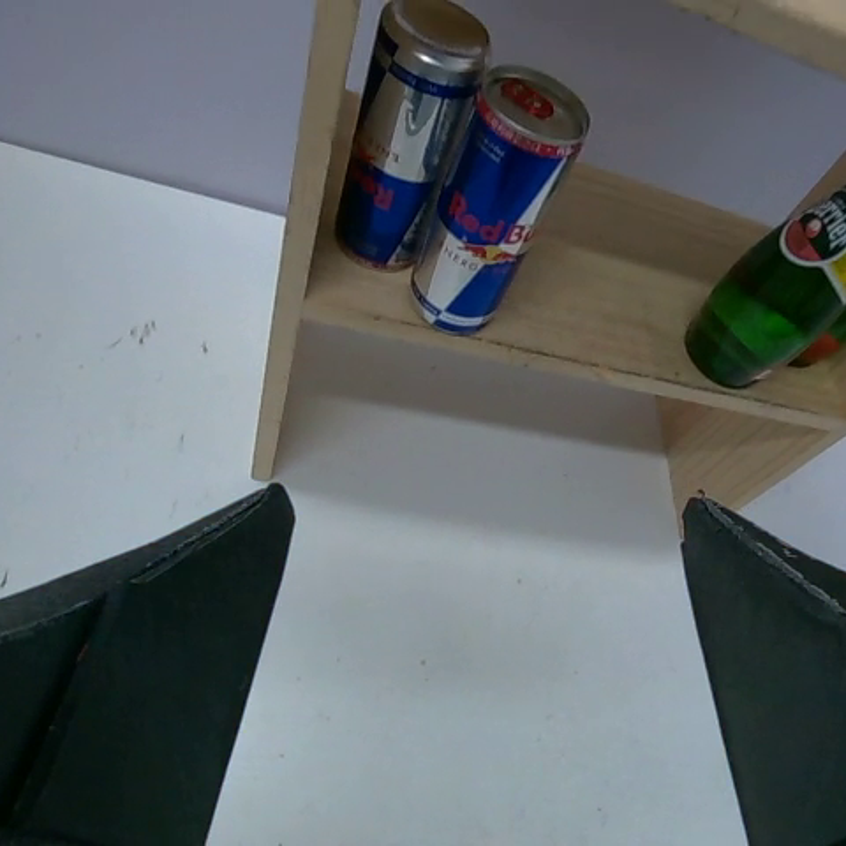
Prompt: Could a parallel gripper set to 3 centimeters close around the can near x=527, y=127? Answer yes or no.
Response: no

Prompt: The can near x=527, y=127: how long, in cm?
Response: 13.8

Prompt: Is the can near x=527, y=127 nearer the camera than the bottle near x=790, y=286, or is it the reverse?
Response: can

